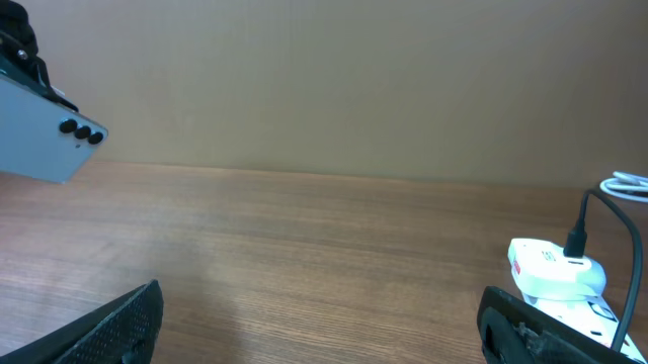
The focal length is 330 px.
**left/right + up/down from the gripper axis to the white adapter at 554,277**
20.8cm to the right and 12.9cm down.

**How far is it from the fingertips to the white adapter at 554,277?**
~29.2cm.

